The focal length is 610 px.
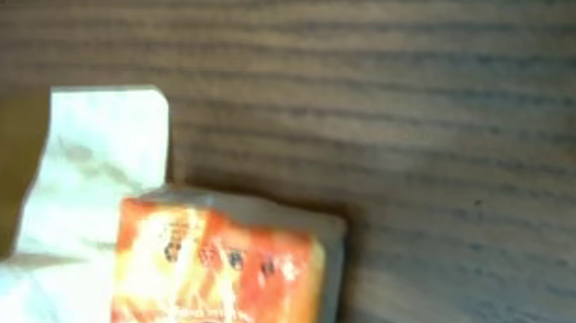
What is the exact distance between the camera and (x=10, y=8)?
0.197m

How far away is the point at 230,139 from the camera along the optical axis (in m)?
0.165

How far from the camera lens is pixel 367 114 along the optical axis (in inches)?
5.72

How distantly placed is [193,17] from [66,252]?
74mm

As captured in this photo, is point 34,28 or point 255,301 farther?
point 34,28

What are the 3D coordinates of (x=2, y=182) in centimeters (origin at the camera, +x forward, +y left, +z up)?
(19.3, 8.4, -0.6)

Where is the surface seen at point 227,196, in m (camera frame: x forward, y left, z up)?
(0.160, 0.015, -0.009)

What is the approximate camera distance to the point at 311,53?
0.150 metres

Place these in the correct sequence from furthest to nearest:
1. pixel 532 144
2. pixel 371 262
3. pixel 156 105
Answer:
pixel 156 105, pixel 371 262, pixel 532 144

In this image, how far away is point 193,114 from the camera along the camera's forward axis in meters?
0.170

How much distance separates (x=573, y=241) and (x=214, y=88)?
0.320ft

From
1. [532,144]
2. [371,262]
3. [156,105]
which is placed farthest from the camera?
[156,105]

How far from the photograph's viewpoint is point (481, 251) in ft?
0.449

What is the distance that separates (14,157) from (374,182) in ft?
0.374

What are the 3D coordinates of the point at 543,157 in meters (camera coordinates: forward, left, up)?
(0.127, -0.056, 0.001)

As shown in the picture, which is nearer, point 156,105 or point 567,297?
point 567,297

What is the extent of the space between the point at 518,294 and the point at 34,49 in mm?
157

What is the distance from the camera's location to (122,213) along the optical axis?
0.519 ft

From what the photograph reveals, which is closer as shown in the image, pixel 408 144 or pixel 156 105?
pixel 408 144

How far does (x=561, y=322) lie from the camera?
0.131 metres

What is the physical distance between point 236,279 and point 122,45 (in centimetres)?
7.8

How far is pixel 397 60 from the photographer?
0.457ft
